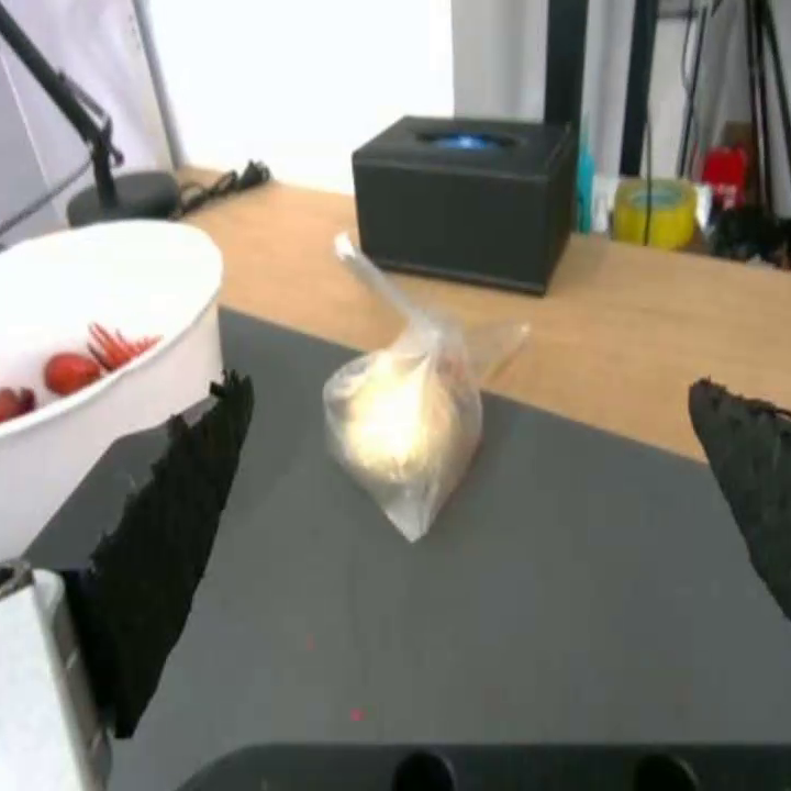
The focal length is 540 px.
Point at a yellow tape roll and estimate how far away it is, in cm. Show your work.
Position in the image: (672, 218)
Endpoints: (613, 214), (695, 214)
Apparent span = 695 - 613 = 82 px
Physical span ≈ 12.5 cm
Distance = focal length × physical span / apparent span = 540 × 12.5 / 82 = 82.3 cm
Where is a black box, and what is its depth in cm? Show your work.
Position in the image: (464, 199)
Endpoints: (356, 193), (573, 212)
Apparent span = √((573 - 356)² + (212 - 193)²) = 218 px
Physical span ≈ 22.3 cm
Distance = focal length × physical span / apparent span = 540 × 22.3 / 218 = 55.2 cm
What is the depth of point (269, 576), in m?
0.311
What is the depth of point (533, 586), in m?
0.297
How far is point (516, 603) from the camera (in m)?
0.290
